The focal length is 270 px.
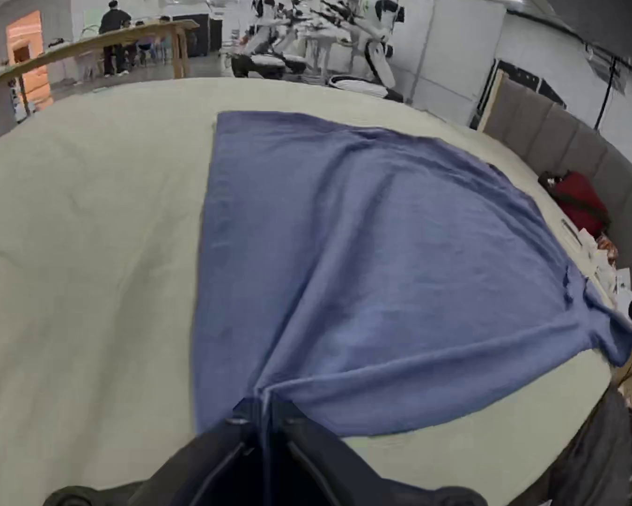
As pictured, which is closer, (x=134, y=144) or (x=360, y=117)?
(x=134, y=144)

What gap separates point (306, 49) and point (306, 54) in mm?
139

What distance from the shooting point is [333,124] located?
0.414m

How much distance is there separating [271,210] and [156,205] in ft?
0.354

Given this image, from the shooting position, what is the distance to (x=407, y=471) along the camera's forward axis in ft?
0.400

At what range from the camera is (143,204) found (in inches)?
8.32

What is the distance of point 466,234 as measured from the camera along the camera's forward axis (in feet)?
0.984

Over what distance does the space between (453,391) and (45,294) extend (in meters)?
0.312

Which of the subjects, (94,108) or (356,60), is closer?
(94,108)

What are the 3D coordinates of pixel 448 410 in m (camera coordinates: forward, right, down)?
(0.154, 0.099, 0.105)

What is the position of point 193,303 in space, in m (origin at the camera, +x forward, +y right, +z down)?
(0.157, -0.079, 0.032)

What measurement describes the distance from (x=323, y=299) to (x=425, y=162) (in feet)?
1.077

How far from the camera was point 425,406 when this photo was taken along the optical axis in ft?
0.498

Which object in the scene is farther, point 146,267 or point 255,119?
point 255,119

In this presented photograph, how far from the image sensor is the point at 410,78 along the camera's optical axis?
2960mm

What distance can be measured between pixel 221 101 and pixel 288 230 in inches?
18.62

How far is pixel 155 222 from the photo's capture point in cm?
19.7

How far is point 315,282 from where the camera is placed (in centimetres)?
19.2

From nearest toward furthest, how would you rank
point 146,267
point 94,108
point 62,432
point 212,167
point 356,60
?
1. point 62,432
2. point 146,267
3. point 212,167
4. point 94,108
5. point 356,60

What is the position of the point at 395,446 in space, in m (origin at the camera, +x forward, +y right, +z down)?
(0.132, 0.055, 0.115)

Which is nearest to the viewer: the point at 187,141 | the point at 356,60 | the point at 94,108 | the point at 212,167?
the point at 212,167

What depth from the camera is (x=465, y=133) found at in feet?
3.035

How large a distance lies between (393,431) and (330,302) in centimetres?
9.7
